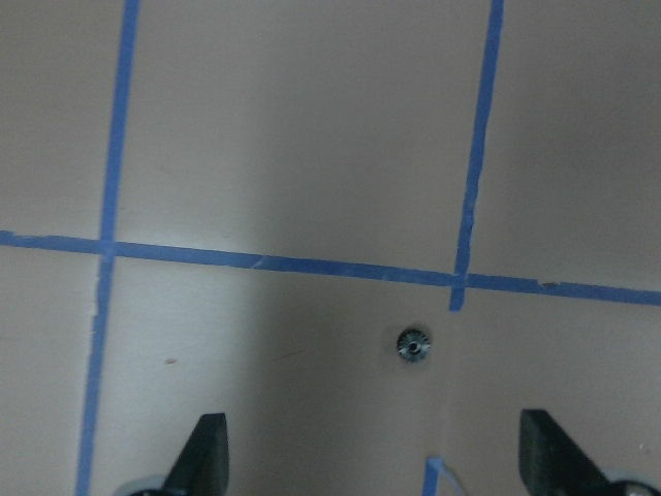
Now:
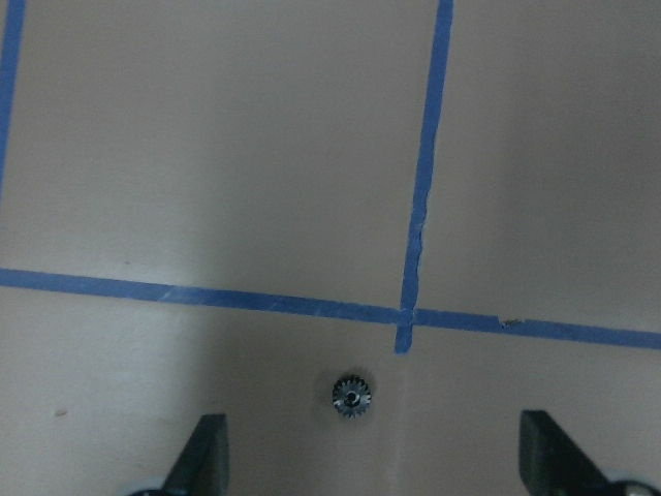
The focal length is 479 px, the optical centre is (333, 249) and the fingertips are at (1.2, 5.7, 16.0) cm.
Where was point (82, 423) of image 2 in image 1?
[187, 369]
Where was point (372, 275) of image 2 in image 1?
[430, 245]
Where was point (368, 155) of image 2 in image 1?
[426, 144]
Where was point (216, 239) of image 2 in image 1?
[298, 215]
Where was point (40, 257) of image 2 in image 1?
[153, 232]
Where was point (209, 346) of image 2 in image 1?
[294, 306]
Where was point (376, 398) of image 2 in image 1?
[433, 348]
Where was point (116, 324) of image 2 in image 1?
[216, 288]
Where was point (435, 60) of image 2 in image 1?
[486, 61]
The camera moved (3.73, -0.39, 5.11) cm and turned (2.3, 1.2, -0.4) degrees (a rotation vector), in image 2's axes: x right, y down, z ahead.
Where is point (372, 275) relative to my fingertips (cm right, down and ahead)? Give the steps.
Same point in image 1: (430, 245)
Lens distortion: small
Without the rotation = (430, 245) rotated by (-2.3, -1.2, 0.4) degrees = (420, 265)
Disparity in x = 420 − 372 = 48 px
Pixels from centre = 420 − 333 = 87 px
Depth = (focal length × move right − pixels from centre × move ahead) ÷ disparity = (479 × 3.73 − 87 × 5.11) ÷ 48 = (1786.67 − 444.57) ÷ 48 = 1342.1 ÷ 48 = 28.0 cm
Right of the camera = (x − centre x) × depth ÷ focal length = (372 − 333) × 28.0 ÷ 479 = 2.3 cm
Down from the camera = (y − centre y) × depth ÷ focal length = (275 − 249) × 28.0 ÷ 479 = 1.5 cm
From the fingertips = (right, down, depth) − fingertips = (2.3, 1.5, 28.0) − (1.2, 5.7, 16.0) = (1.1, -4.2, 12.0) cm
If I closed now, would that point be between the fingertips? no
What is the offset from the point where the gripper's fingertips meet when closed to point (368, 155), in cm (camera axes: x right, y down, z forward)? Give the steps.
Same point in image 1: (426, 144)
Lens distortion: small
Without the rotation = (426, 144) rotated by (-2.3, -1.2, 0.4) degrees = (416, 165)
Disparity in x = 416 − 368 = 48 px
Pixels from centre = 416 − 333 = 83 px
Depth = (focal length × move right − pixels from centre × move ahead) ÷ disparity = (479 × 3.73 − 83 × 5.11) ÷ 48 = (1786.67 − 424.13) ÷ 48 = 1362.54 ÷ 48 = 28.4 cm
Right of the camera = (x − centre x) × depth ÷ focal length = (368 − 333) × 28.4 ÷ 479 = 2.1 cm
Down from the camera = (y − centre y) × depth ÷ focal length = (155 − 249) × 28.4 ÷ 479 = -5.6 cm
From the fingertips = (right, down, depth) − fingertips = (2.1, -5.6, 28.4) − (1.2, 5.7, 16.0) = (0.9, -11.3, 12.4) cm
If I closed now, would that point be between the fingertips? no
